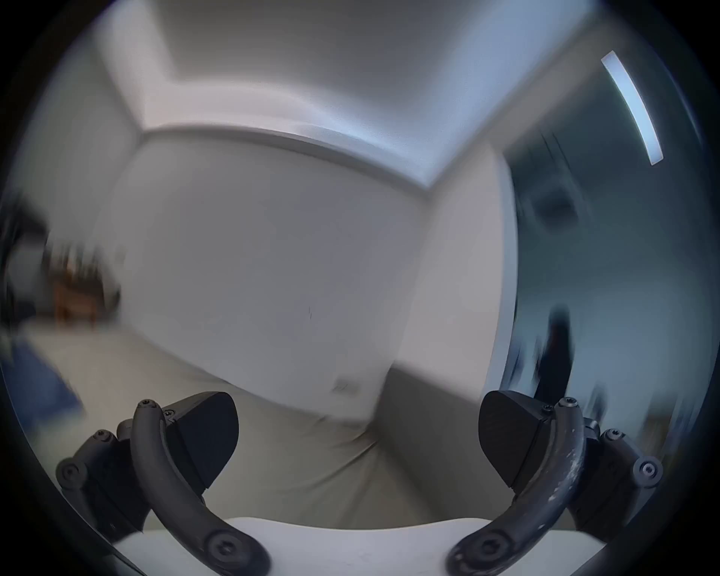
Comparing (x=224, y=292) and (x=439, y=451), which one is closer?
(x=439, y=451)

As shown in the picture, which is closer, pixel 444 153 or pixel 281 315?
pixel 281 315

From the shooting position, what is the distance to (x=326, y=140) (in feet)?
5.027

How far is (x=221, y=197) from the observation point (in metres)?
1.318

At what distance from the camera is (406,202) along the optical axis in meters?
1.702

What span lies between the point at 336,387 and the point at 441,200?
5.167 ft

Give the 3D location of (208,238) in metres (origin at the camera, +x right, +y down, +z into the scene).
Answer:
(-1.090, -0.362, 1.257)

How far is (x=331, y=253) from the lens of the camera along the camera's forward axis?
4.822 feet

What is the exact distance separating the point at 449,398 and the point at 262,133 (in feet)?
7.033

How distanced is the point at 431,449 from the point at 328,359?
0.866 metres

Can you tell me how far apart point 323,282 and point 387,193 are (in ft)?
3.064

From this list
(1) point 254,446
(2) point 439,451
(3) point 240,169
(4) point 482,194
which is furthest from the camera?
(3) point 240,169

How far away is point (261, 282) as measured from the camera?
1320 millimetres

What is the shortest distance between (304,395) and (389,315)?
2.642 feet

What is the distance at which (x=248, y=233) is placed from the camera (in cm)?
134.3

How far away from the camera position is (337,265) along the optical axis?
146.8 cm

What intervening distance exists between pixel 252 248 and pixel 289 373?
2.878 feet

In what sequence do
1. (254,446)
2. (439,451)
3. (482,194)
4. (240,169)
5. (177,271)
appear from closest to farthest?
(439,451), (254,446), (482,194), (177,271), (240,169)

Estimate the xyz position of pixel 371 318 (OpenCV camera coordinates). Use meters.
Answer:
(0.080, 0.210, 1.469)

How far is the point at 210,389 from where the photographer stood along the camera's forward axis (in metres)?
0.969

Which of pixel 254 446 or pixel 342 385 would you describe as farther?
pixel 342 385

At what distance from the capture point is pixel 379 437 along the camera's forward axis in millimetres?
1059

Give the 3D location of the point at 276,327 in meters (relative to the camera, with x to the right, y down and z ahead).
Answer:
(-0.538, 0.252, 1.301)
